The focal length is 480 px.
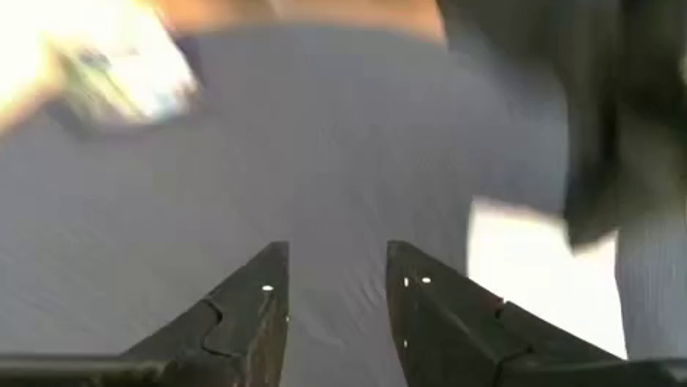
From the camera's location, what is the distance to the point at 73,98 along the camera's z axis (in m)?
0.23

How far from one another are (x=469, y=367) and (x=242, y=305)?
0.04m

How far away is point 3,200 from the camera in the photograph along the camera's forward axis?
19.2 cm

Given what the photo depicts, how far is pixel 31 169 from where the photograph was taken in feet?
0.66

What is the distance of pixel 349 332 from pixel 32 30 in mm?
243

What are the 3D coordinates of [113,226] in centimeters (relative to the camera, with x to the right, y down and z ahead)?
(-9.8, 1.4, 19.3)

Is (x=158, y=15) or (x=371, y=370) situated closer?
(x=371, y=370)

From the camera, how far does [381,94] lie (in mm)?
255

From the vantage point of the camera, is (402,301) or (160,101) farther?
(160,101)

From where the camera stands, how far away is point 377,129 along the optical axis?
241 millimetres

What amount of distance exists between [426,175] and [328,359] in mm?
99

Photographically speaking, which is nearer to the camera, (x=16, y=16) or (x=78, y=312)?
(x=78, y=312)

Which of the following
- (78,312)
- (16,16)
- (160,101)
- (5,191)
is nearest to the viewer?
(78,312)

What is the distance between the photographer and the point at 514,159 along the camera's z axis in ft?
0.80

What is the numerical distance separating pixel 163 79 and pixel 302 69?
2.94 inches

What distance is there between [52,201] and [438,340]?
183mm

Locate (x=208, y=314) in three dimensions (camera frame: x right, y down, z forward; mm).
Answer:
(-20, 18, 69)

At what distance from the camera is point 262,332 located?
6.9 centimetres

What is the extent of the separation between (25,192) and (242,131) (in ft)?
0.33

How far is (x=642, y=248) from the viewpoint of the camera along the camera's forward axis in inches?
8.80

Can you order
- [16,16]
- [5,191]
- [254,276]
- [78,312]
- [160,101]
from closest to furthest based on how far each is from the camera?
[254,276], [78,312], [5,191], [160,101], [16,16]

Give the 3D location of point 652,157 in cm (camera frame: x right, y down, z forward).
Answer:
(8.1, -1.0, 13.3)

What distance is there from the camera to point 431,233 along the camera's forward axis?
0.21 metres
